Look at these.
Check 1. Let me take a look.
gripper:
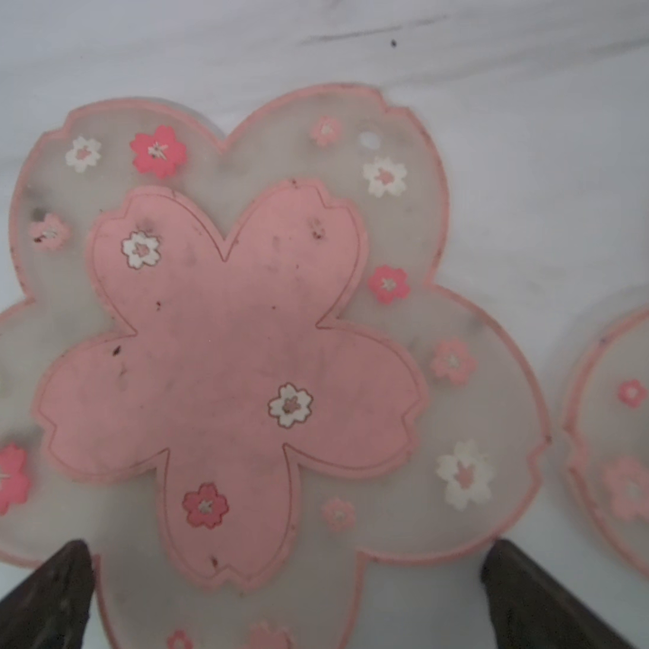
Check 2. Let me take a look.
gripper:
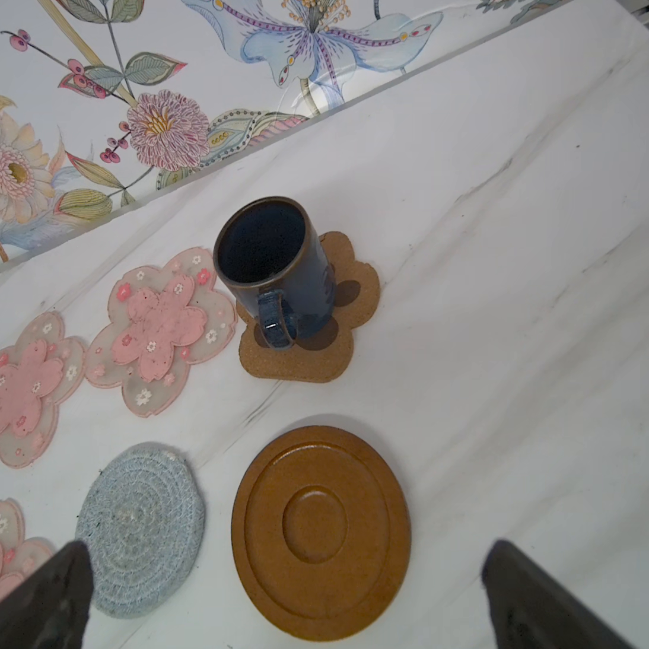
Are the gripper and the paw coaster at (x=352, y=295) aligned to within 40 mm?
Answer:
Nope
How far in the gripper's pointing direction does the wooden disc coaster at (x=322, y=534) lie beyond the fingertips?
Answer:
Approx. 100 mm
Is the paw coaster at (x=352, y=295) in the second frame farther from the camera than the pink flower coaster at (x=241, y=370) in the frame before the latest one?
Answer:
Yep
